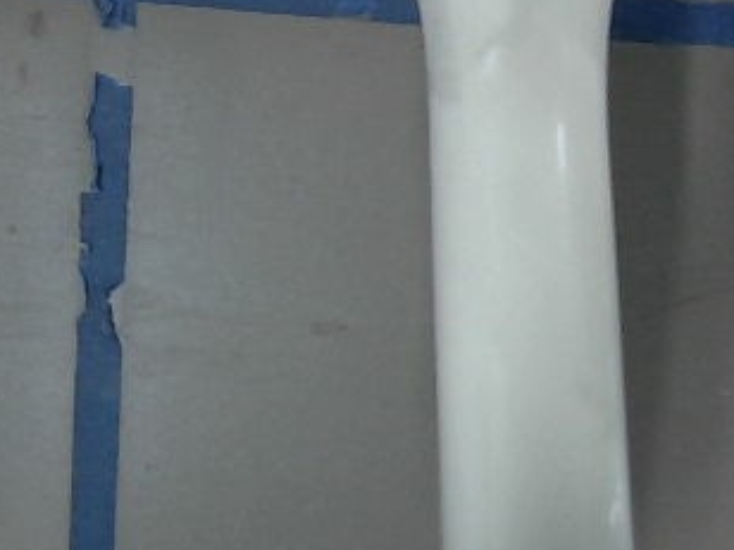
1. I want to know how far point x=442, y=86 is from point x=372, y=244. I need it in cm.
10.4 centimetres
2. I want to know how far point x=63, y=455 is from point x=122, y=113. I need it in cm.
7.7 centimetres
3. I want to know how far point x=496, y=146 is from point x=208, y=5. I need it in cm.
12.0 centimetres
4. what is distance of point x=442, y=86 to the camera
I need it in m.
The depth is 0.143 metres.
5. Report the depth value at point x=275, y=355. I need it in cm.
That's 24.9 centimetres.
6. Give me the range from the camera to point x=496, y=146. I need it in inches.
Looks like 5.4 inches.
